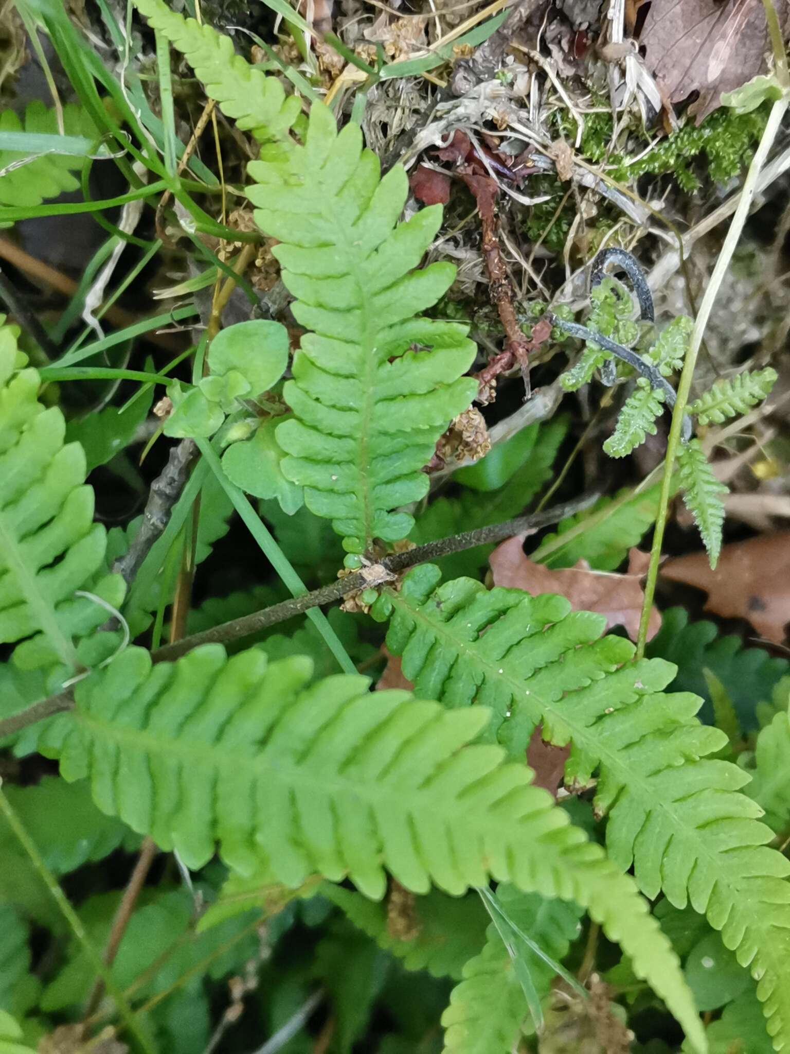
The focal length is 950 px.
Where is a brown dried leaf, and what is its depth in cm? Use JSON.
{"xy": [579, 585], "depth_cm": 16.8}
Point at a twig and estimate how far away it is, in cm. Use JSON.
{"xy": [366, 580], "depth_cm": 13.6}
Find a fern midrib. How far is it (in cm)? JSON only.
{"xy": [366, 383], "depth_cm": 12.4}
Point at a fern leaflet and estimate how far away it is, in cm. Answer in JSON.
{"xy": [339, 787], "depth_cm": 10.8}
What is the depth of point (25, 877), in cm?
16.4
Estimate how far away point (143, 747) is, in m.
0.117
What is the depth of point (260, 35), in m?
0.151
